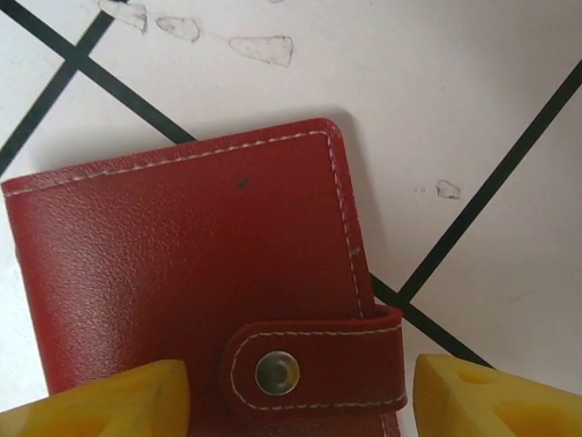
**Question:** how far apart the wallet located at (x=174, y=243) and the spot at (x=360, y=149)
Report lengths in inches.
**Answer:** 2.0 in

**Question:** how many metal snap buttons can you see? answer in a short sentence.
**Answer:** there is one metal snap button.

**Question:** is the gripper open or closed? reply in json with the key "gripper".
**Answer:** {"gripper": "open"}

**Question:** I want to know how far the spot at (x=411, y=430) is from the camera. Report lengths in inches.
**Answer:** 4.7 in

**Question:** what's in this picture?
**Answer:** a red leather-look wallet with a snap strap lies on a white surface with black lines, with two yellow gripper fingers at the bottom edge.

